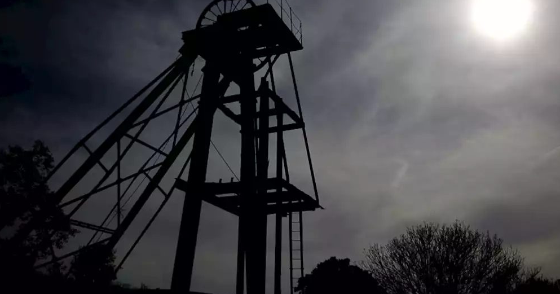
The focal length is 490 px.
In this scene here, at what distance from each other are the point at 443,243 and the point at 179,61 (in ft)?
76.3

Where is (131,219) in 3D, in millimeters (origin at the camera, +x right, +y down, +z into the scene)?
(-4667, 2283, 15363)

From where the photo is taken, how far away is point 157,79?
58.5 ft

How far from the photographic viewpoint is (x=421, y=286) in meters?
32.7

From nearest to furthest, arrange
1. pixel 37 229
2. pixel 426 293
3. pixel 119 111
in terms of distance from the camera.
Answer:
pixel 37 229, pixel 119 111, pixel 426 293

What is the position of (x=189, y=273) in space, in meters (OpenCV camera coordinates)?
(-2.64, 3.71, 14.24)

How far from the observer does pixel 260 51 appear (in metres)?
18.2

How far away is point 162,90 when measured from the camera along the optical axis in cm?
1770

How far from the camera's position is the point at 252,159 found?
1638 centimetres

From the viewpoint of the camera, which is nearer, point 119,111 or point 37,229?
point 37,229

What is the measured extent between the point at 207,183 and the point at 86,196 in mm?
3754

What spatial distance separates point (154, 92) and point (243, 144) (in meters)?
3.81

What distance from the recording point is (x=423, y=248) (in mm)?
33529

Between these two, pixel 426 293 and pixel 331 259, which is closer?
pixel 426 293

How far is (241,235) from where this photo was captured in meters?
15.6

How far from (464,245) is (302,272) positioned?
18689 millimetres

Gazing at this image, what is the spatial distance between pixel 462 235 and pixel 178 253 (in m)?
24.4

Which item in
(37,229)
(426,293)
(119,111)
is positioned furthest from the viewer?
(426,293)

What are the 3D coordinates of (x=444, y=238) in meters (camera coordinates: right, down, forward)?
(11.39, 6.32, 33.19)

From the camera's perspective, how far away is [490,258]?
32046 mm

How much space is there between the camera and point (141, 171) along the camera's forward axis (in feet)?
53.4

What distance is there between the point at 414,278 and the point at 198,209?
22734mm
